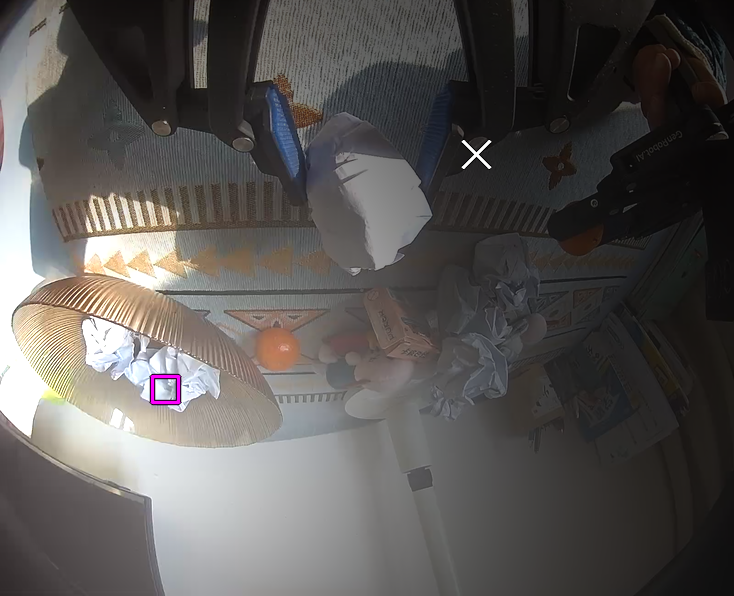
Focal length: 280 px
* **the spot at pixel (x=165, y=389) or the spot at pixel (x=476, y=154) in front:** The spot at pixel (x=476, y=154).
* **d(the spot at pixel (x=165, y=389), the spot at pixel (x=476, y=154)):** 32.6 centimeters.
